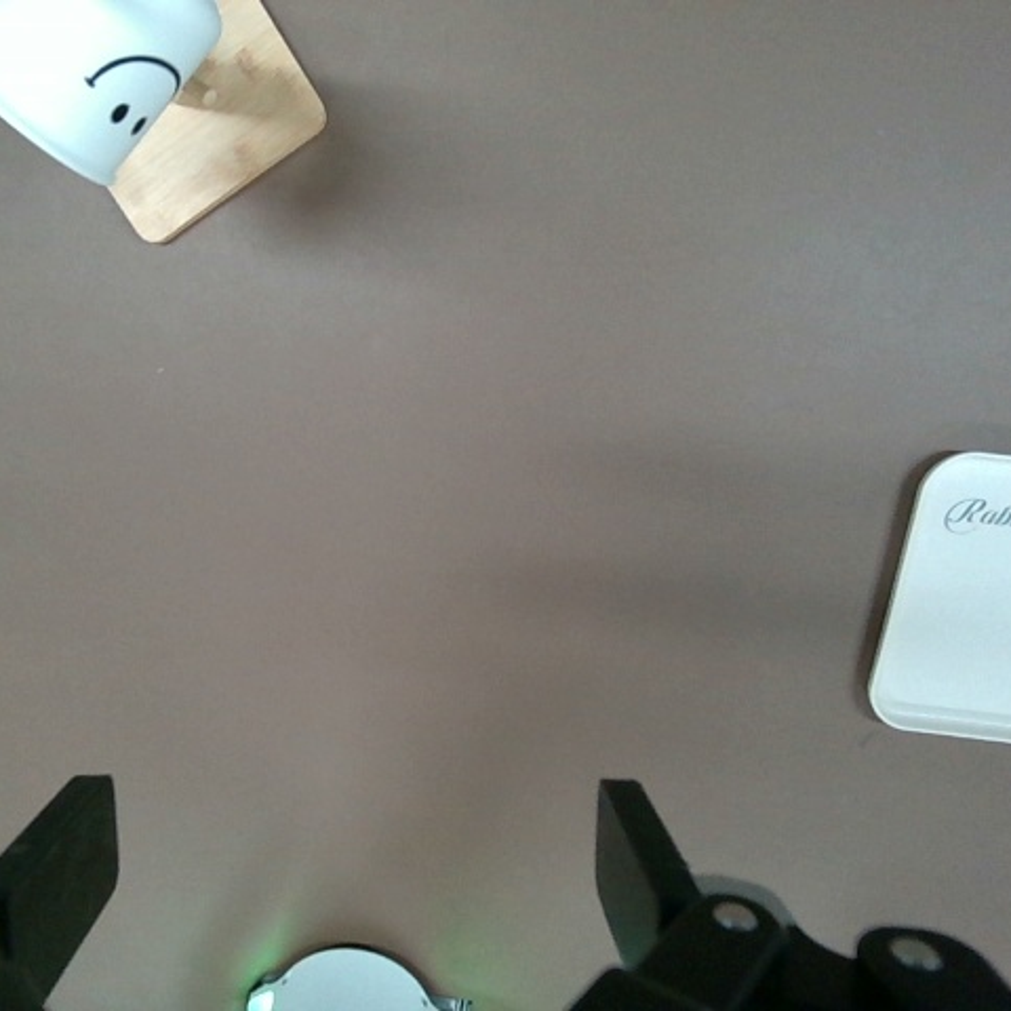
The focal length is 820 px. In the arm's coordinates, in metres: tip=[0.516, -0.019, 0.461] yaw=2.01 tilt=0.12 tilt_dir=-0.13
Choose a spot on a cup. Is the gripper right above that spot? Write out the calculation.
Cup: pixel (74, 72)
Where the gripper would land: (436, 479)
Offset right in the picture ≈ -0.122 m
Offset up in the picture ≈ 0.199 m
Picture right, in the arm's axes = (cos(yaw), sin(yaw)) = (cos(2.01), sin(2.01)) = (-0.425, 0.905)
Picture up, in the arm's axes = (-sin(yaw), cos(yaw)) = (-0.905, -0.425)
Move = offset right × picture right + offset up × picture up = -0.122 × (-0.425, 0.905) + 0.199 × (-0.905, -0.425) = (-0.128, -0.195) m
New position = tip + move = (0.516, -0.019) + (-0.128, -0.195) = (0.388, -0.214) m
Length of the move = √((-0.128)² + (-0.195)²) = 0.233 m
Lined up (within 0.02 m)? 0.233 ≥ 0.02, so no
